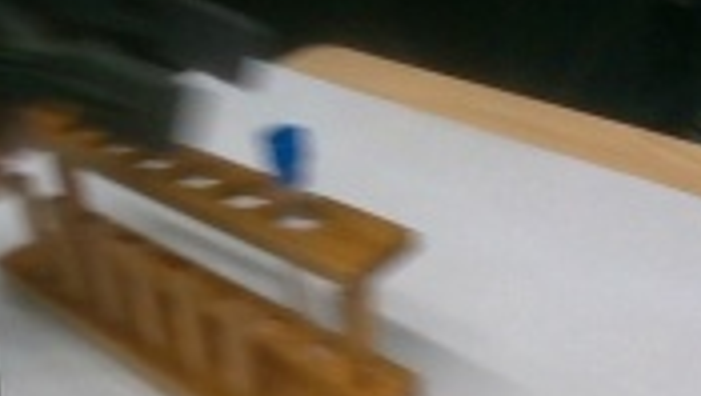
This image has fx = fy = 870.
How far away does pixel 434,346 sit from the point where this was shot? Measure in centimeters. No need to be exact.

40 cm

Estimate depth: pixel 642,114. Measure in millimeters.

1780 mm

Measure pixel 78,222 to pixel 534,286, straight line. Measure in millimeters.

222 mm

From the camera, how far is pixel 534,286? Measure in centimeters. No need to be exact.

43 cm

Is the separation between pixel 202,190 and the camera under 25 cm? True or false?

False

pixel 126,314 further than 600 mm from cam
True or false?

False

